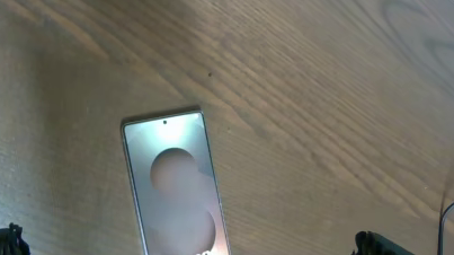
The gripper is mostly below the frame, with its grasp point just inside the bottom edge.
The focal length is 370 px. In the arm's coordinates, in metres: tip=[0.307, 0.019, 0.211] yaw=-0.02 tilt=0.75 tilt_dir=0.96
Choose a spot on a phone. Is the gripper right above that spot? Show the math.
Phone: pixel (178, 207)
Going straight down, the gripper lands at: (66, 199)
Gap right in the image ~ 0.093 m
Gap up in the image ~ -0.007 m
Image right, in the arm's axes = (cos(yaw), sin(yaw)) = (cos(-0.02), sin(-0.02)) = (1.000, -0.020)
Image up, in the arm's axes = (-sin(yaw), cos(yaw)) = (0.020, 1.000)
Move = gap right * image right + gap up * image up = 0.093 * (1.000, -0.020) + (-0.007) * (0.020, 1.000) = (0.093, -0.009) m
Goal = tip + move = (0.307, 0.019) + (0.093, -0.009) = (0.400, 0.010) m
Distance to move = sqrt(0.093**2 + (-0.009)**2) = 0.093 m
Lined up (within 0.02 m)? 0.093 >= 0.02, so no
